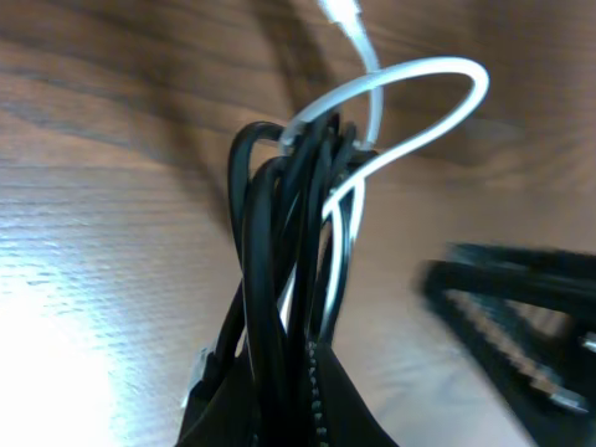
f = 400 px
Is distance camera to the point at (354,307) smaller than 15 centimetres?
No

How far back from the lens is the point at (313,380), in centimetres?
7.6 centimetres

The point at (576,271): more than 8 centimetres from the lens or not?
Yes

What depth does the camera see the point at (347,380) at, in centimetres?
7.4 centimetres

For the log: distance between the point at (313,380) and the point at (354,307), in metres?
0.211 metres

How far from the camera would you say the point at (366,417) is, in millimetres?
62 millimetres

